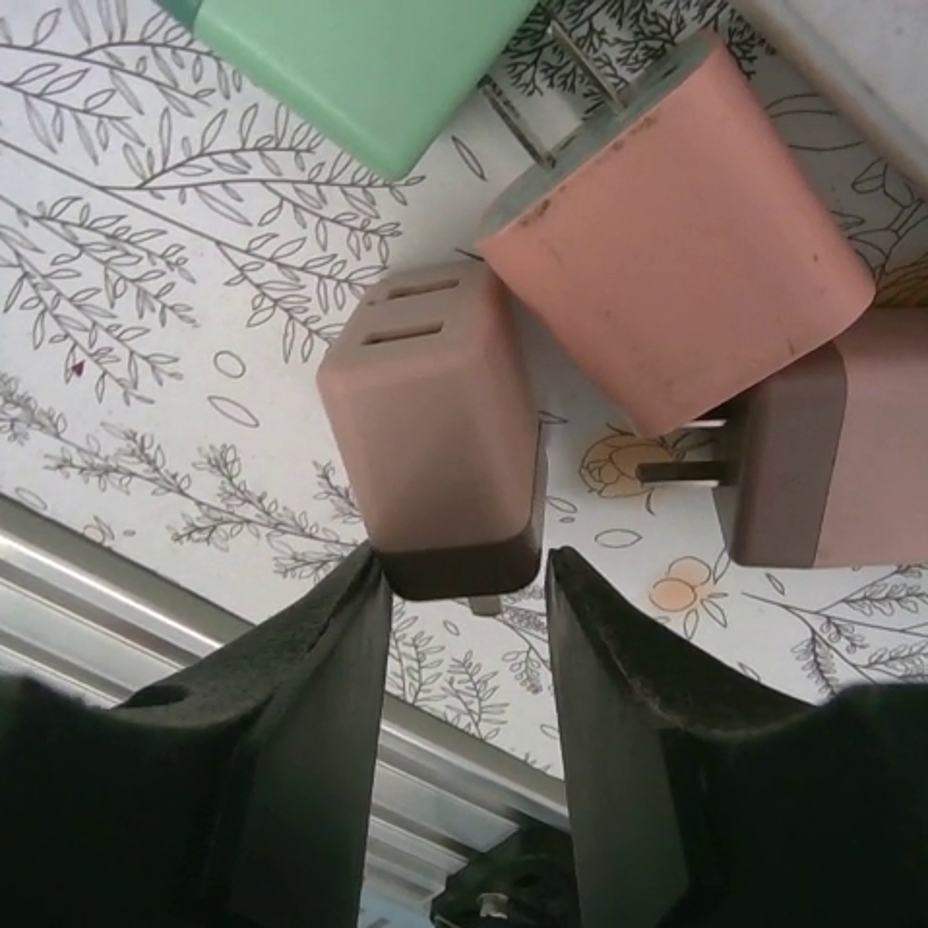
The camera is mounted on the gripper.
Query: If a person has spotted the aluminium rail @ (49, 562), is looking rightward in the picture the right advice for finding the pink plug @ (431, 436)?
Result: yes
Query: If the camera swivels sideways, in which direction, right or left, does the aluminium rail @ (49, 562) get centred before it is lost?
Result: left
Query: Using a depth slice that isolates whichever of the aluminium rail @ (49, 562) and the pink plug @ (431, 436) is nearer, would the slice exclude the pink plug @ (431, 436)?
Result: no
